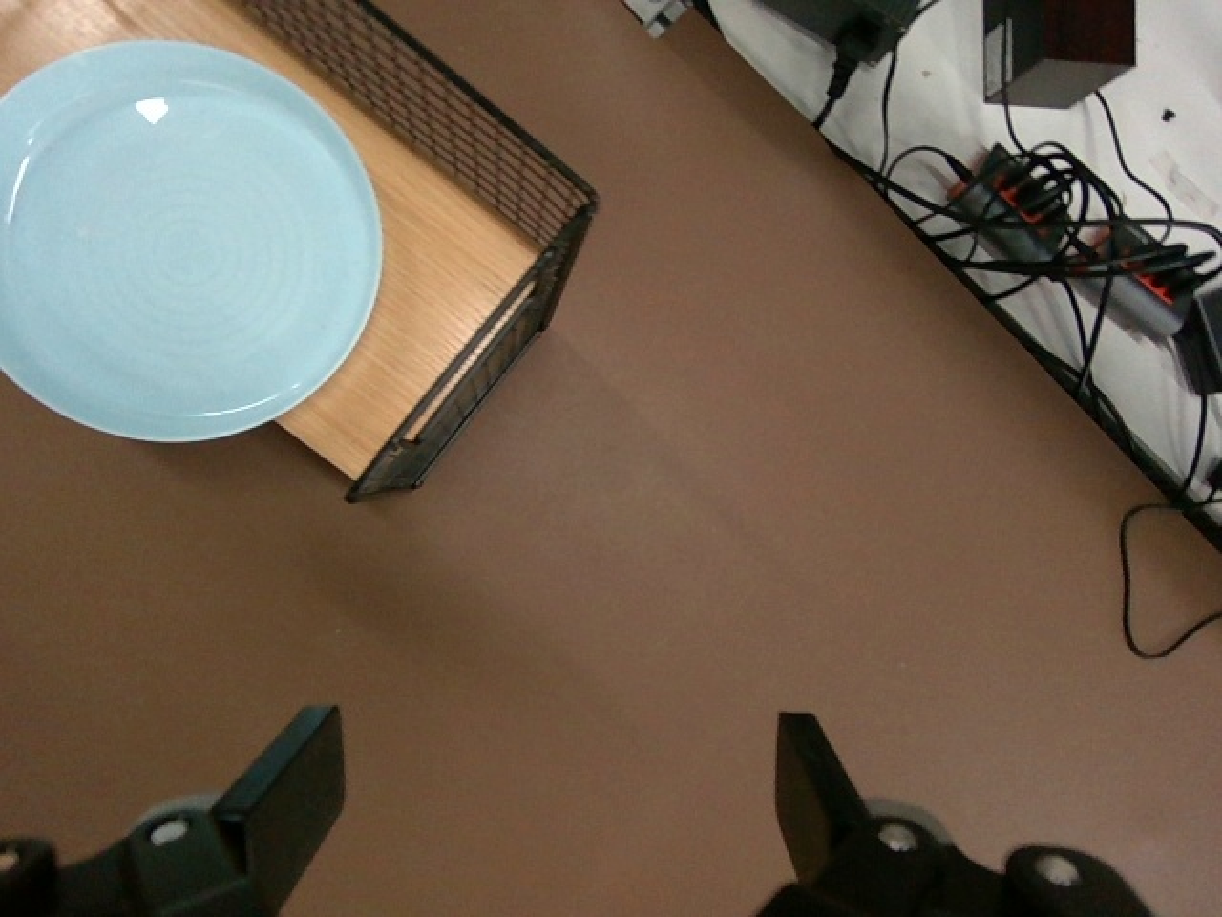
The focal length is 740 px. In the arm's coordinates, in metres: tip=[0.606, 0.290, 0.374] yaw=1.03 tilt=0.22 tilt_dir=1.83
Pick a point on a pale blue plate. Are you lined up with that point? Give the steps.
Pale blue plate: pixel (182, 239)
Going straight down, the gripper lands at: (514, 566)
Error right in the image ≈ -0.162 m
Error up in the image ≈ 0.175 m
Image right, in the arm's axes = (cos(yaw), sin(yaw)) = (cos(1.03), sin(1.03)) = (0.515, 0.857)
Image up, in the arm's axes = (-sin(yaw), cos(yaw)) = (-0.857, 0.515)
Move = error right × image right + error up × image up = -0.162 × (0.515, 0.857) + 0.175 × (-0.857, 0.515) = (-0.233, -0.049) m
Target = tip + move = (0.606, 0.290) + (-0.233, -0.049) = (0.373, 0.241) m
Distance to move = √((-0.233)² + (-0.049)²) = 0.238 m
Lined up (within 0.02 m)? 0.238 ≥ 0.02, so no
